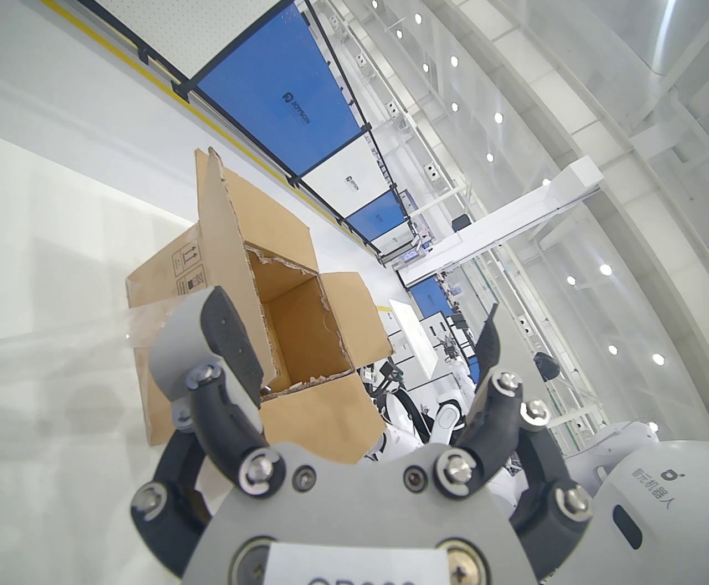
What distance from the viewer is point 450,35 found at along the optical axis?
551.6 centimetres

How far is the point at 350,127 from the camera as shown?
111.47 inches

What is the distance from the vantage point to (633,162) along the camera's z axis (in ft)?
13.54

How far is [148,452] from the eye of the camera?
0.29 m

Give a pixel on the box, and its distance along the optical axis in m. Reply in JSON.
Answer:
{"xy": [277, 322], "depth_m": 0.561}

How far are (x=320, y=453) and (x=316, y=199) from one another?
373.3 cm

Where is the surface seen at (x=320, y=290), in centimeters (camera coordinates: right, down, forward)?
(-8.1, -0.6, 54.3)

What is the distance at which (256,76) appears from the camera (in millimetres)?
2018

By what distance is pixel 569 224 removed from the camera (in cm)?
554.2

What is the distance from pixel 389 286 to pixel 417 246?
1.29 metres

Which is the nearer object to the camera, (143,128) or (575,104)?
(143,128)

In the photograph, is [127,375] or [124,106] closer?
[127,375]

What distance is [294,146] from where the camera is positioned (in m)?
2.76

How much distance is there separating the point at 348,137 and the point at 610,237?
207.62 inches

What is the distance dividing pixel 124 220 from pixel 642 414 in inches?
342.27

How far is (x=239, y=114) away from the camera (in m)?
2.24

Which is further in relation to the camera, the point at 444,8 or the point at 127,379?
the point at 444,8

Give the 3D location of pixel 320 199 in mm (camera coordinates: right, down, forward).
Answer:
(-562, -1314, 3716)
